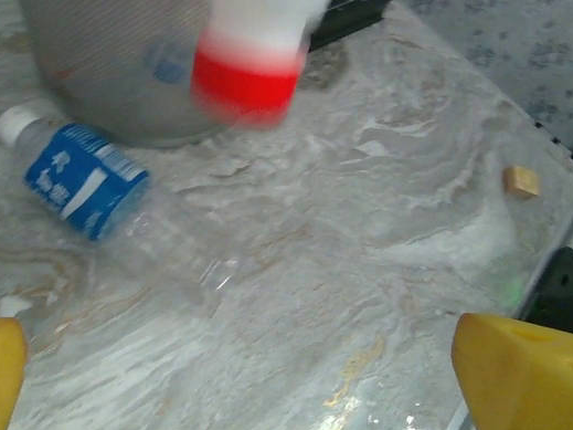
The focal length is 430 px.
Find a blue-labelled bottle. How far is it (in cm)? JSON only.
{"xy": [101, 192], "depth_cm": 29.6}
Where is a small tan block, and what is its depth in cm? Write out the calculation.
Pixel: (520, 181)
Edge pixels: (503, 182), (538, 182)
Size in the image = 538 - 503 = 35 px
Actual size ≈ 3.6 cm
Depth = focal length × actual size / size in the image = 430 × 3.6 / 35 = 44.2 cm
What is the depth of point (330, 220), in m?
0.404
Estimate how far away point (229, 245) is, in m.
0.367
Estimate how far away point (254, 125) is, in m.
0.430
